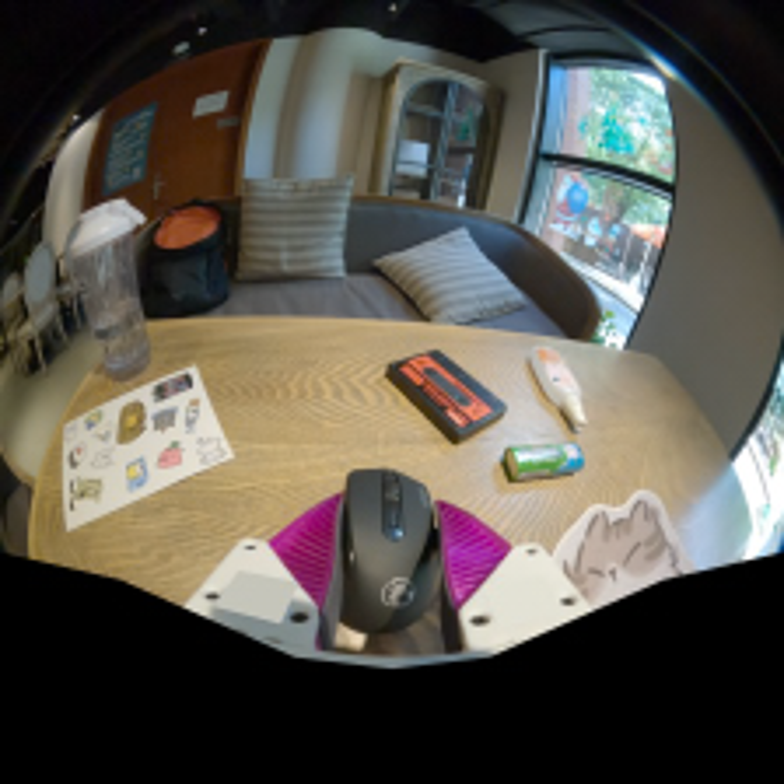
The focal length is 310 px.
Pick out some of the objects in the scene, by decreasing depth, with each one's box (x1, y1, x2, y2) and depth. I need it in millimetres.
- gray sofa: [210, 196, 598, 340]; 1096 mm
- striped pillow: [374, 228, 525, 326]; 1028 mm
- striped pillow: [234, 175, 354, 280]; 976 mm
- black bag: [140, 200, 228, 318]; 776 mm
- white orange bottle: [528, 346, 588, 430]; 367 mm
- black red cassette tape: [388, 350, 508, 444]; 329 mm
- green battery: [504, 444, 584, 483]; 256 mm

